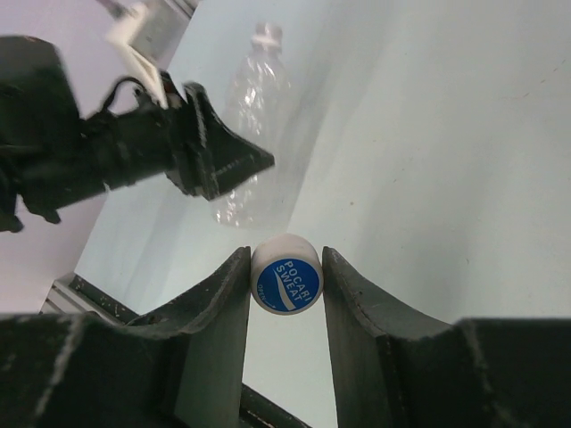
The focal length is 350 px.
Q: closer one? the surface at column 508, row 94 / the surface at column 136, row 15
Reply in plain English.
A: The surface at column 136, row 15 sits closer.
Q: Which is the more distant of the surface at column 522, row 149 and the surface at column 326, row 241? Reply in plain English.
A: The surface at column 326, row 241 sits farther back.
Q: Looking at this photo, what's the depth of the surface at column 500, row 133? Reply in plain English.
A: Roughly 36.0 cm from the viewpoint.
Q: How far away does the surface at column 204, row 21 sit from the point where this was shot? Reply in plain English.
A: 80.0 cm from the camera.
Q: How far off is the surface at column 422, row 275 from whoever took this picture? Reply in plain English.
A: About 35.4 cm from the camera.
